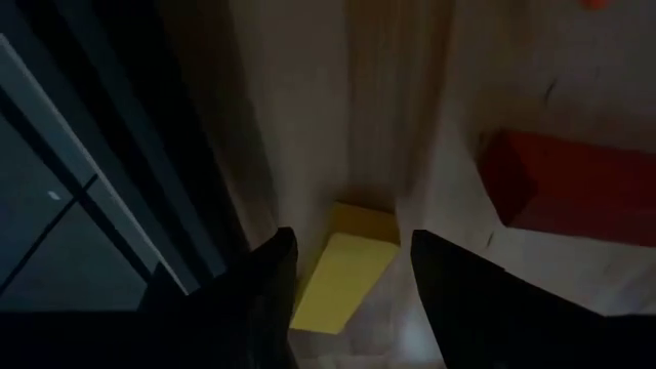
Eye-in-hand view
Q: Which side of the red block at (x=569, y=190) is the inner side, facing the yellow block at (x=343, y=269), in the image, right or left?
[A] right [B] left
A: B
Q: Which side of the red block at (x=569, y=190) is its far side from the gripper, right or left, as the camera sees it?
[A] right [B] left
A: A
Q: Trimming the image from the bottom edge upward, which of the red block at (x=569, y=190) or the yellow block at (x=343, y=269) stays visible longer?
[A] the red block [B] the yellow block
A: A
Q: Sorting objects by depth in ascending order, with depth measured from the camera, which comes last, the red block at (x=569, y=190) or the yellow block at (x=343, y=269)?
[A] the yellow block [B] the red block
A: A
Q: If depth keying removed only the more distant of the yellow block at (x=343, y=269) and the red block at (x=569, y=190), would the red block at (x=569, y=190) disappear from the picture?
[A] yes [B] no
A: B
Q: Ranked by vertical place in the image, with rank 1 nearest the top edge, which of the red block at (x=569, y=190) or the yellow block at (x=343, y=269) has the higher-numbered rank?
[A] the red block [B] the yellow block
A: B
